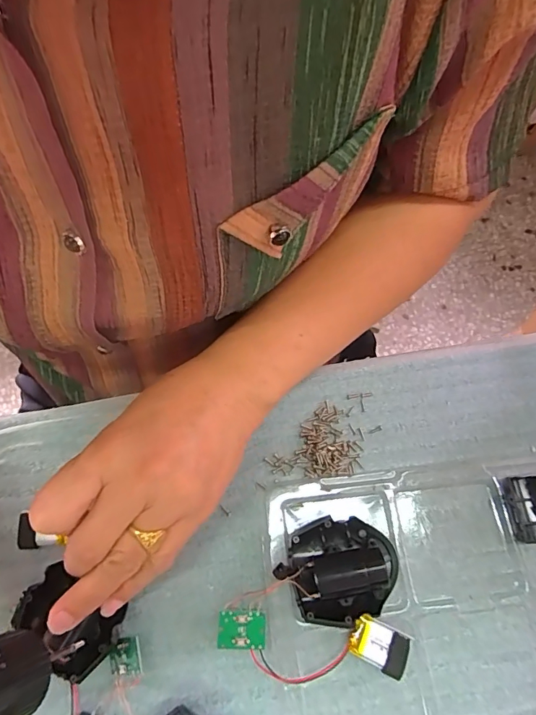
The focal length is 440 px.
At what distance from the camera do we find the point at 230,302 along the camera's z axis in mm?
236

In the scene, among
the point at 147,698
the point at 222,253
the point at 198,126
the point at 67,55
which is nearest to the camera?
the point at 67,55

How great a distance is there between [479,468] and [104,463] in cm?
22.1

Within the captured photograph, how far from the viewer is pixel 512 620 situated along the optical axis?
24.7cm

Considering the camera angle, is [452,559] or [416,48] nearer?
[416,48]

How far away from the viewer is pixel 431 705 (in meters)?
0.232

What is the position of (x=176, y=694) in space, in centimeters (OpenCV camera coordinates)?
(-4.9, 18.2, 23.8)

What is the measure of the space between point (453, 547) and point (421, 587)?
0.031m

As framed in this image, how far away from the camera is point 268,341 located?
263 millimetres

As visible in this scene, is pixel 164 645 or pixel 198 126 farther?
pixel 164 645

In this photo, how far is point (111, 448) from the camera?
0.213 metres

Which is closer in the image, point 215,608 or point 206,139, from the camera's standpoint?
point 206,139

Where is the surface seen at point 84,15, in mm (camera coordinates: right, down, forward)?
(-57, -107, 137)

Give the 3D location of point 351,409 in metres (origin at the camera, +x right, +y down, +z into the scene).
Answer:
(0.056, 0.035, 0.298)

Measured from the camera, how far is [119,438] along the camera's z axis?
0.707 ft

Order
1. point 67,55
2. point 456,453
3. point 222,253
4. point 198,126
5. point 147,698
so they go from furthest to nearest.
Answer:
point 456,453 > point 147,698 > point 222,253 > point 198,126 > point 67,55

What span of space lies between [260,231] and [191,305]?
0.056m

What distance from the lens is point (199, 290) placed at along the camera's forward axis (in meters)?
0.221

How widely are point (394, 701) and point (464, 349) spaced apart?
216 mm

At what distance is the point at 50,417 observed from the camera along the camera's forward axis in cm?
29.9

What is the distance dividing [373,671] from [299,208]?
244 millimetres

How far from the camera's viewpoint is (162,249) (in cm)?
20.2

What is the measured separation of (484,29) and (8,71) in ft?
0.595
